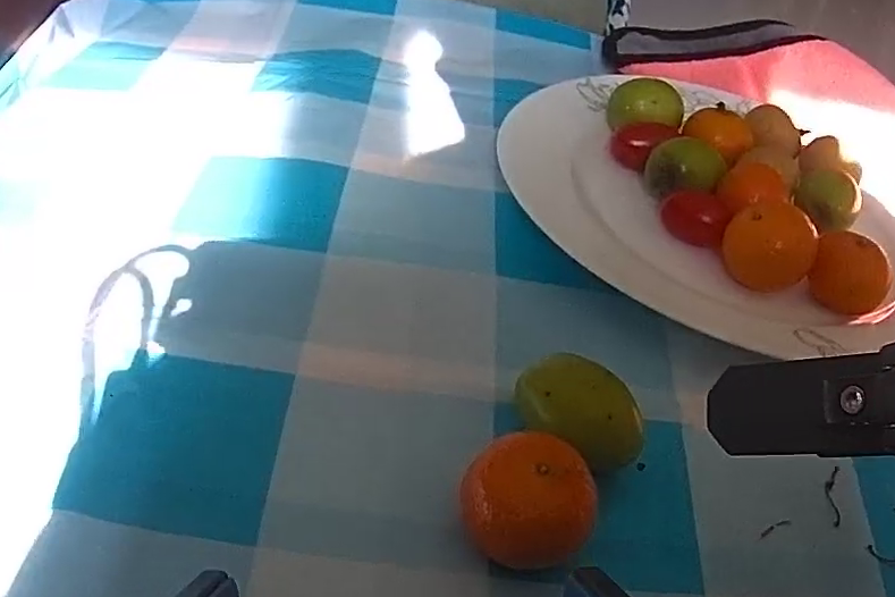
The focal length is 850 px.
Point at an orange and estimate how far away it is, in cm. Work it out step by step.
Location: (526, 488)
Endpoints: (507, 436), (550, 566)
Span in the image = √((550 − 507)² + (566 − 436)²) = 137 px
Real span ≈ 3.1 cm
Depth = focal length × real span ÷ span in the image = 850 × 3.1 ÷ 137 = 19.2 cm
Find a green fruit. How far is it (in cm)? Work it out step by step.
Location: (576, 401)
Endpoints: (525, 371), (642, 447)
Span in the image = √((642 − 525)² + (447 − 371)²) = 140 px
Real span ≈ 3.6 cm
Depth = focal length × real span ÷ span in the image = 850 × 3.6 ÷ 140 = 21.9 cm
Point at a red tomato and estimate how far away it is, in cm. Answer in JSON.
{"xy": [697, 216], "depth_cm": 28.8}
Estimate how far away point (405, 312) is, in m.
0.259
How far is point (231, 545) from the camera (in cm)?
19.7
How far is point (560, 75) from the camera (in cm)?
41.0
